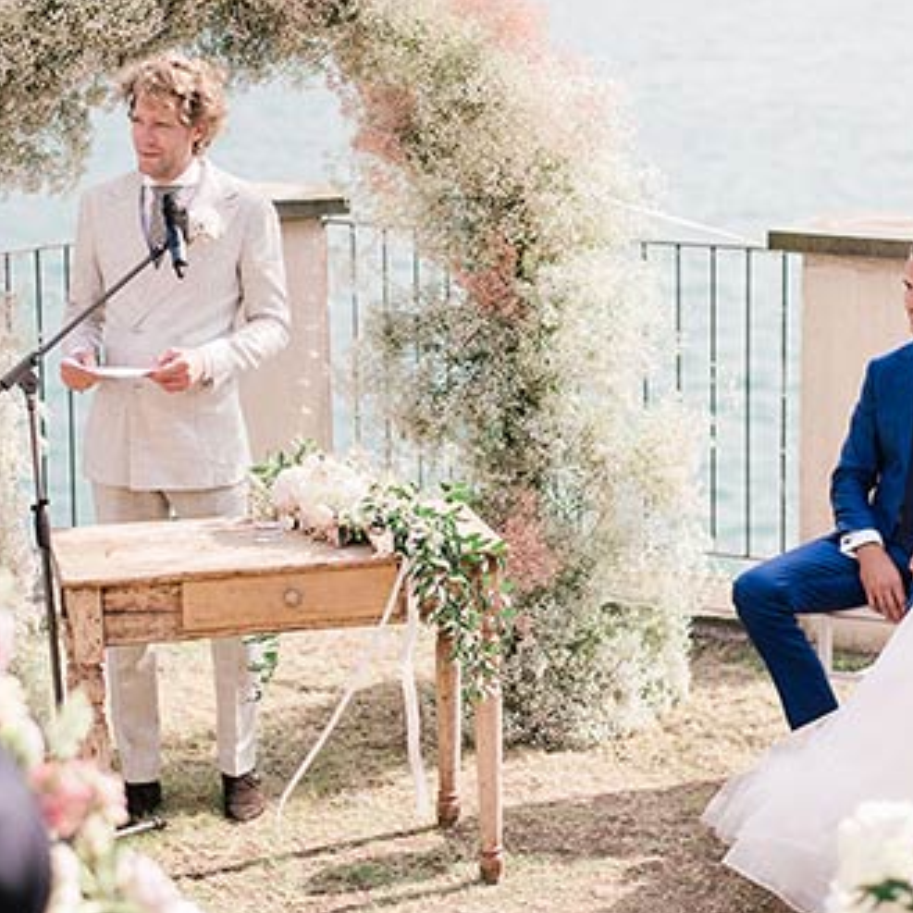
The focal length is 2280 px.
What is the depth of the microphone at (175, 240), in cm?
526.2
